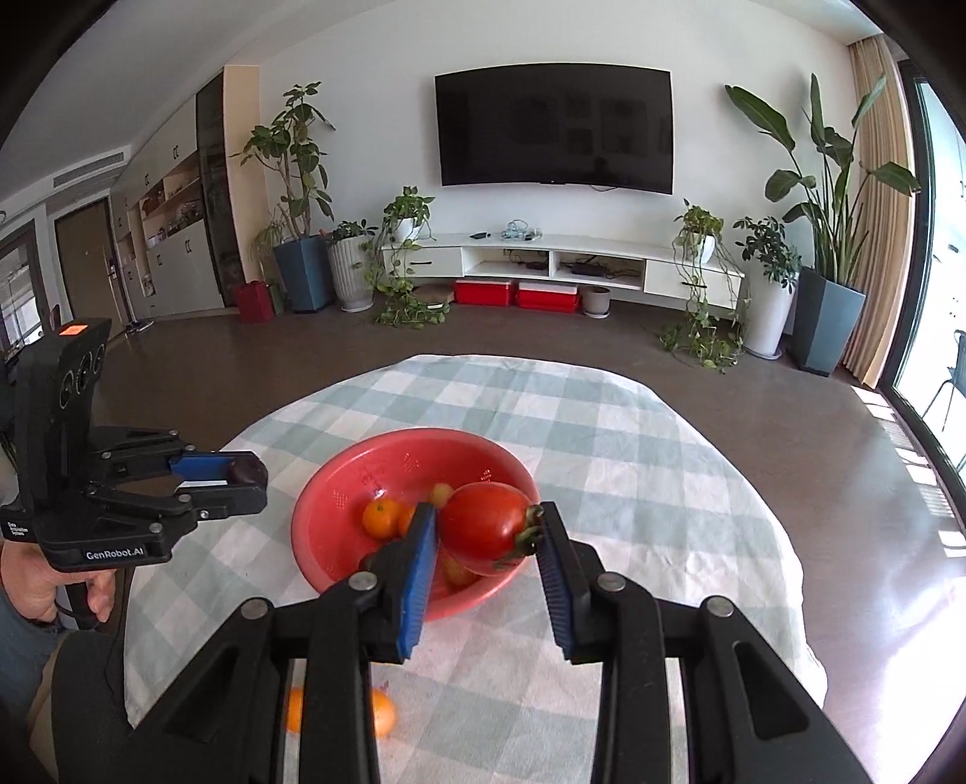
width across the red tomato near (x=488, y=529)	3 centimetres.
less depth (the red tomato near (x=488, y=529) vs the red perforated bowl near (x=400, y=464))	The red tomato.
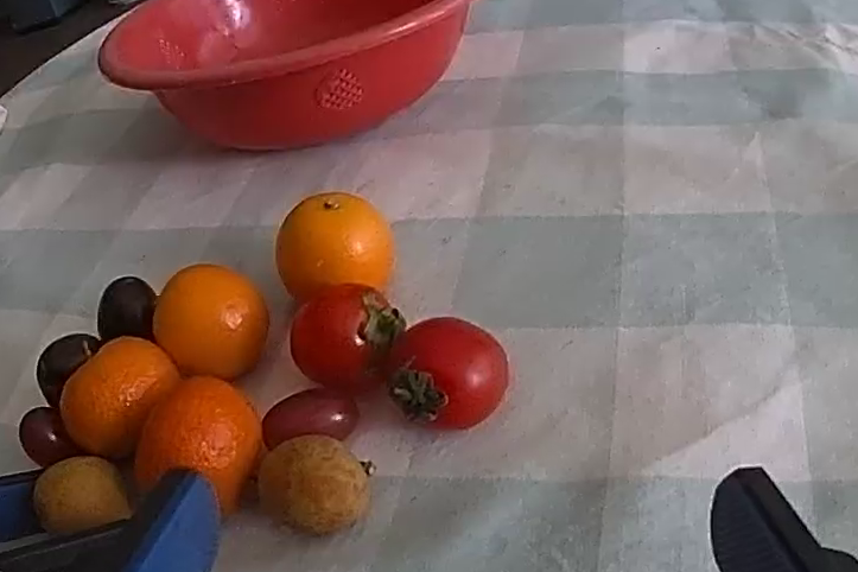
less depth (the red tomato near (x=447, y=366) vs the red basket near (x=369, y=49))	The red tomato.
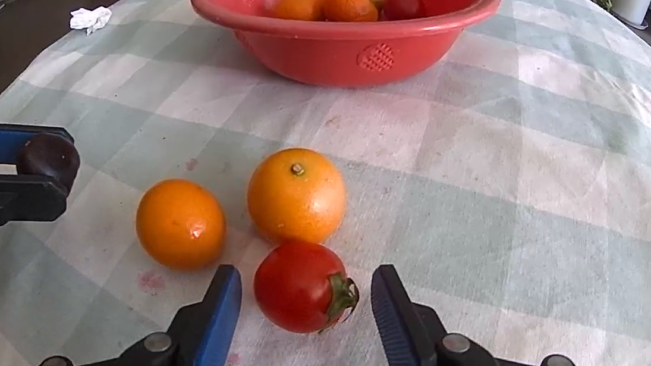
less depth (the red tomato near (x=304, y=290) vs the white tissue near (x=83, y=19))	The red tomato.
